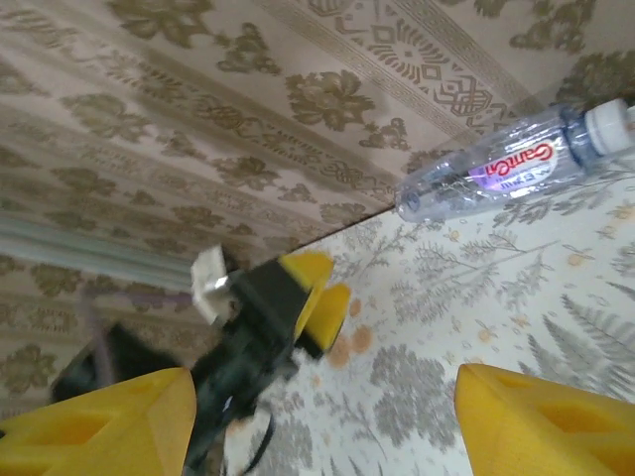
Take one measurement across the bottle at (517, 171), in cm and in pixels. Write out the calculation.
True size ≈ 5.4 cm
Edges: (501, 130), (528, 196)
Size in pixels = sqrt((528 - 501)^2 + (196 - 130)^2) = 71 px
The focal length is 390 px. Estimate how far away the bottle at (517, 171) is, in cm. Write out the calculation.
Depth = focal length * true size / size in pixels = 390 * 5.4 / 71 = 29.7 cm
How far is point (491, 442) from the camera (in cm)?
7.6
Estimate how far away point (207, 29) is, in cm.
24.8
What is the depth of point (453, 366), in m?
0.327
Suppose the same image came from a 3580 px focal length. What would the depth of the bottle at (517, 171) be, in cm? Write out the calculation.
Depth = focal length * true size / size in pixels = 3580 * 5.4 / 71 = 272.3 cm
